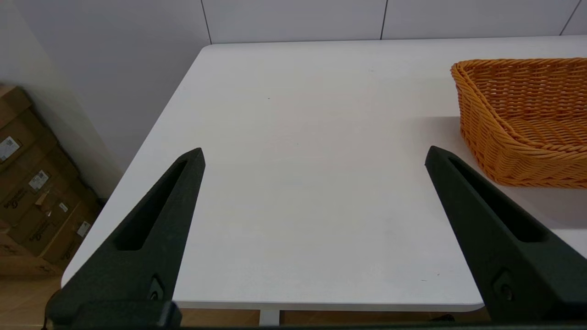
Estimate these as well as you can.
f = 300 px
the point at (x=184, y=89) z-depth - 54 centimetres
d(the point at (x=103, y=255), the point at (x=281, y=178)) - 31 centimetres
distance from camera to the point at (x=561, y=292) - 6 centimetres
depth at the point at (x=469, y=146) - 39 centimetres
